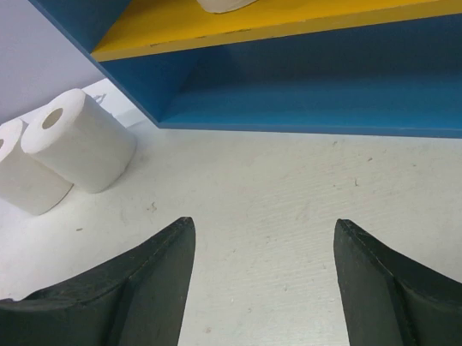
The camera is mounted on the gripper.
Query: Suppose a robot drags the plain white roll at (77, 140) a little to the right. Relative to the image, is that toward the centre or away from the centre?
A. away from the centre
B. toward the centre
Result: B
Query: For the plain white roll to be deleted by the crop, which half of the frame should be trimmed off, left or right?
A. left
B. right
Result: A
